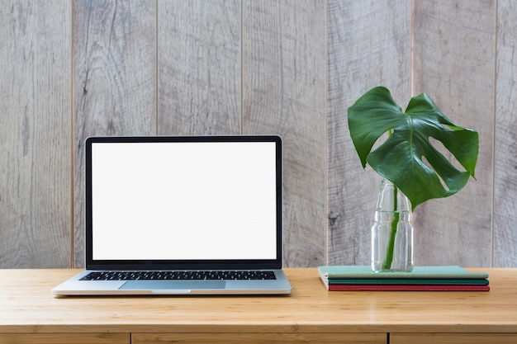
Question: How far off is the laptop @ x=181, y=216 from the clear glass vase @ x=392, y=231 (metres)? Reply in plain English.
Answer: They're about 0.32 m apart.

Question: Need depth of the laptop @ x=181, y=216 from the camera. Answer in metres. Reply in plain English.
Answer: That's 1.22 m.

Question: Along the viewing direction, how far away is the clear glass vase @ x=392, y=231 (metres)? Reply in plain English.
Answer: 1.17 m or so.

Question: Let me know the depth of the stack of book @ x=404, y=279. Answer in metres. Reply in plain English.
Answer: About 1.13 m from the camera.

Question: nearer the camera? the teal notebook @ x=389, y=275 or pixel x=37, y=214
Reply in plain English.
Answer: It's the teal notebook @ x=389, y=275.

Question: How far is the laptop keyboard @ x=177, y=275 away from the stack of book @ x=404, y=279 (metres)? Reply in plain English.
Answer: I'd say 0.33 m.

